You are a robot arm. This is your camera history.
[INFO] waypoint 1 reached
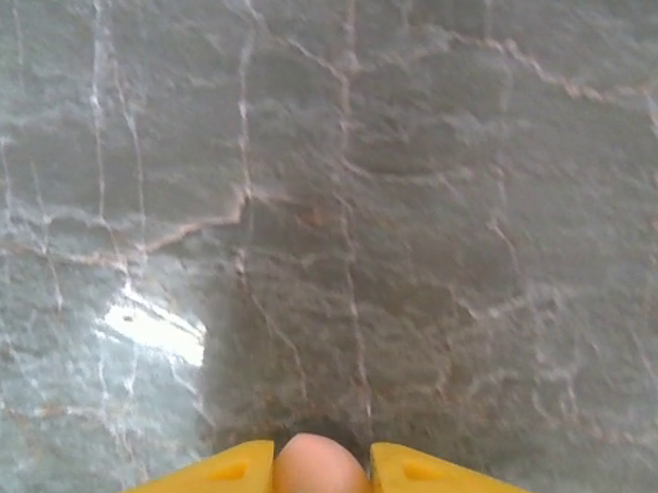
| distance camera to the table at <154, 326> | 0.092 m |
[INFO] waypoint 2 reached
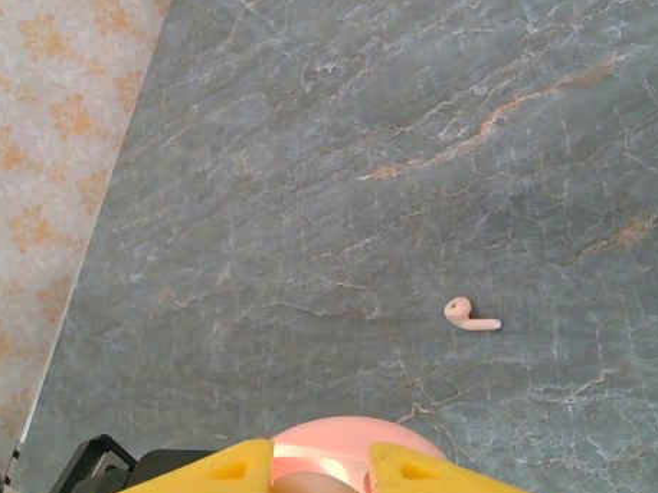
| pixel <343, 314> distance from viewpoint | 0.383 m |
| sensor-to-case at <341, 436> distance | 0.116 m |
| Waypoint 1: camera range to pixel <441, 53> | 0.077 m |
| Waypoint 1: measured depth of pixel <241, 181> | 0.084 m |
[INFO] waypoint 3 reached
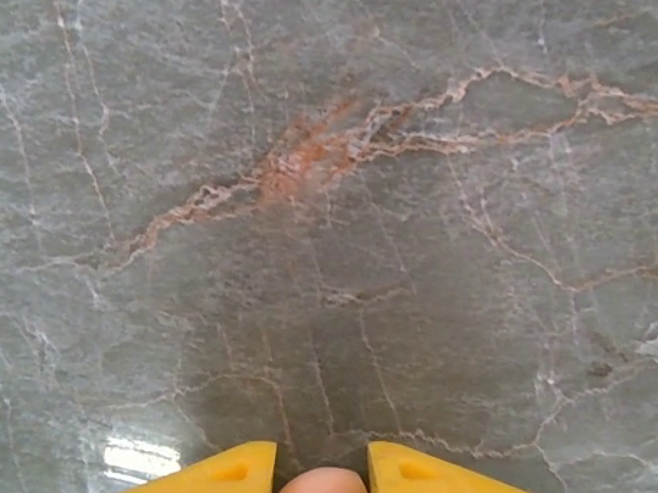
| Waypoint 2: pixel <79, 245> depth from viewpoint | 0.703 m |
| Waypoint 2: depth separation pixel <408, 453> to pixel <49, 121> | 0.578 m |
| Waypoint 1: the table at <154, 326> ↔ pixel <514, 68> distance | 0.067 m |
